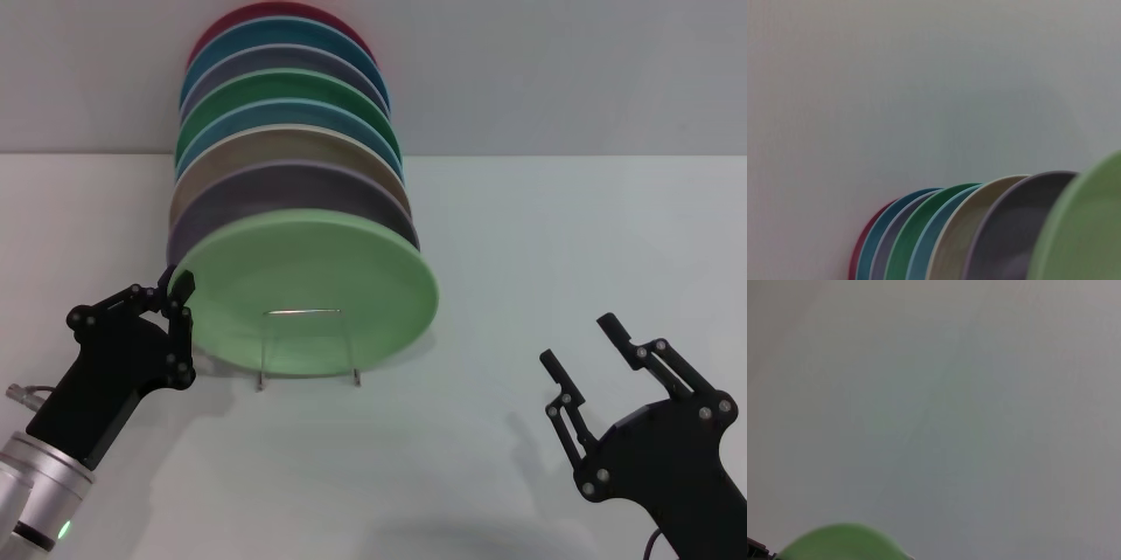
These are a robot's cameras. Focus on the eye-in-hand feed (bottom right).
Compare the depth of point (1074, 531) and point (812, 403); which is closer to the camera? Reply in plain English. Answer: Of point (1074, 531) and point (812, 403), the one in front from the camera's view is point (1074, 531).
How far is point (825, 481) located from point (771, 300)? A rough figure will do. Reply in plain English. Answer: The Euclidean distance from point (825, 481) to point (771, 300) measures 591 millimetres.
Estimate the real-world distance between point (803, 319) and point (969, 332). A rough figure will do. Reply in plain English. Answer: The distance separating point (803, 319) and point (969, 332) is roughly 452 millimetres.
